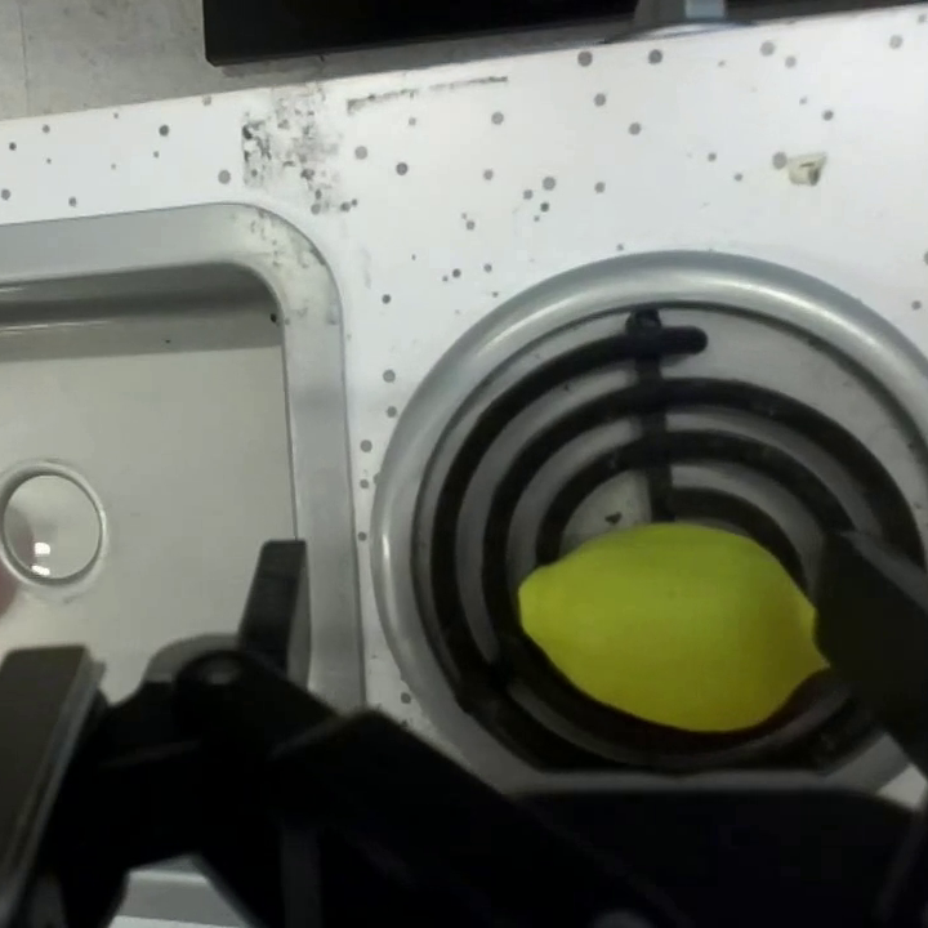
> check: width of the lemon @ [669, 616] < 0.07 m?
yep
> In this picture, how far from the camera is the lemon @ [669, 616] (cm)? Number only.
17.4
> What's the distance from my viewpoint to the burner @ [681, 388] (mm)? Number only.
196
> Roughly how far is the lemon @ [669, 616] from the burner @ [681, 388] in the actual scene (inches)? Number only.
2.0
